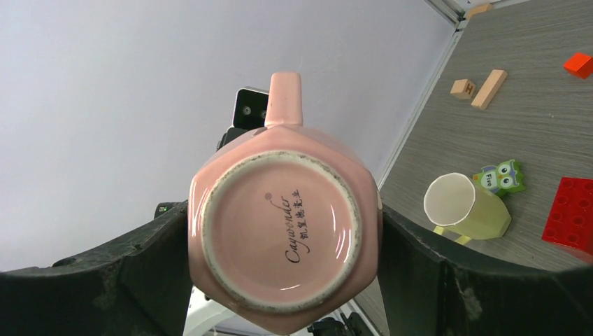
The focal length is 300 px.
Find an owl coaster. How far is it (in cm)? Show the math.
Pixel: (499, 178)
Endpoints: (495, 166), (503, 195)
Size in the image = sqrt((503 - 495)^2 + (195 - 166)^2) = 30 px
True size ≈ 5.0 cm
Distance = focal length * true size / size in the image = 300 * 5.0 / 30 = 50.0 cm
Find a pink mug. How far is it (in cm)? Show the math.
Pixel: (284, 216)
Endpoints: (191, 274), (355, 155)
Size in the image = sqrt((355 - 191)^2 + (274 - 155)^2) = 203 px
True size ≈ 6.7 cm
Distance = focal length * true size / size in the image = 300 * 6.7 / 203 = 9.9 cm
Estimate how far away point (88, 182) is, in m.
0.628
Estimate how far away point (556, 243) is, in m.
0.269
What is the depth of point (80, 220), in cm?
64.4
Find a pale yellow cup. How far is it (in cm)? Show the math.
Pixel: (466, 210)
Endpoints: (453, 231), (480, 187)
Size in the image = sqrt((480 - 453)^2 + (231 - 187)^2) = 52 px
True size ≈ 7.2 cm
Distance = focal length * true size / size in the image = 300 * 7.2 / 52 = 41.5 cm
